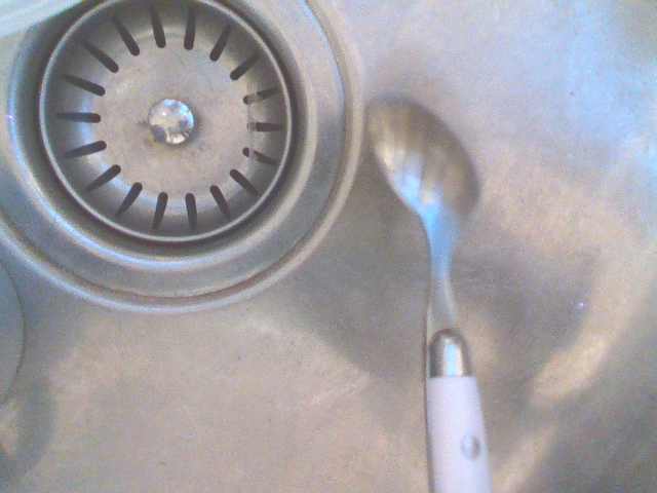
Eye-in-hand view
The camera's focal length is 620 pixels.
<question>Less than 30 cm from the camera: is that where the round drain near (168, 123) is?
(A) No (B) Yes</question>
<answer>B</answer>
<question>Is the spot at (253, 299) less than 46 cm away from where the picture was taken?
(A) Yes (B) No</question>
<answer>A</answer>
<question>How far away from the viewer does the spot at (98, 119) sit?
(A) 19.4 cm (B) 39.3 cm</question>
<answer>A</answer>
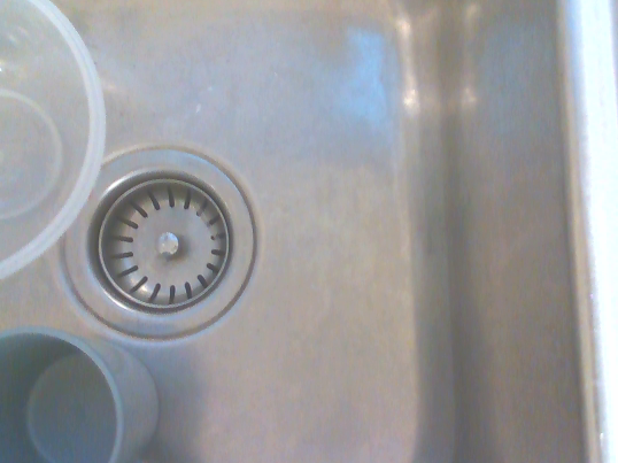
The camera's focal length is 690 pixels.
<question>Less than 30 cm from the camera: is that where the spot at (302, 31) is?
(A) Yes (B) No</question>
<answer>B</answer>
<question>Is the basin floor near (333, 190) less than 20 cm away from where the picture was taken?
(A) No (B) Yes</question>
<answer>A</answer>
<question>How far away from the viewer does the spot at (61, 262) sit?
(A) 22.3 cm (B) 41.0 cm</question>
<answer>B</answer>
